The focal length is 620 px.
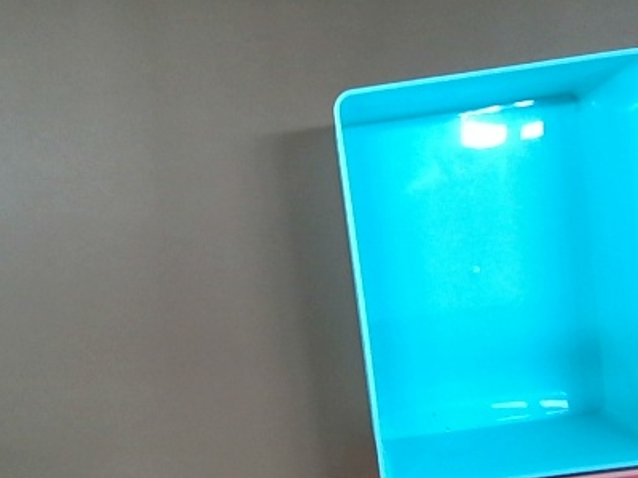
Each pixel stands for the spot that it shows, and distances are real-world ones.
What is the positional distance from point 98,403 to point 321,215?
0.276 m

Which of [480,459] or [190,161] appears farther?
[190,161]

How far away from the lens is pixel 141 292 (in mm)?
564

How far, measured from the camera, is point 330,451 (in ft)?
1.891

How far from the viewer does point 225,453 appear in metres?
0.570

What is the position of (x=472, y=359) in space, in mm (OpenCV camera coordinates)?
(143, 113, 583)

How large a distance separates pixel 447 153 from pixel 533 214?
97mm

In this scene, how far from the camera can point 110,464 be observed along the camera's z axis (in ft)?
1.849

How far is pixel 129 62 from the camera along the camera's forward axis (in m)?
0.560

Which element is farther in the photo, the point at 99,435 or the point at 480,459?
the point at 99,435

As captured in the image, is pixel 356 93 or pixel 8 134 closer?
pixel 356 93

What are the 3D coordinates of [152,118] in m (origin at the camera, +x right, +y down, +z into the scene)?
(-0.153, -0.110, 0.562)

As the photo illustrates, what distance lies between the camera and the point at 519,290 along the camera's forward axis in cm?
58.5

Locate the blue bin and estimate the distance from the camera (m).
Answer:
(511, 271), 0.584 m

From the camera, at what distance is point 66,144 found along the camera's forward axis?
0.558 metres

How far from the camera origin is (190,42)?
22.17 inches

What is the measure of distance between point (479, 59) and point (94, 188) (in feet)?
1.206

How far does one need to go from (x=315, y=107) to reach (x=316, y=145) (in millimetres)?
34
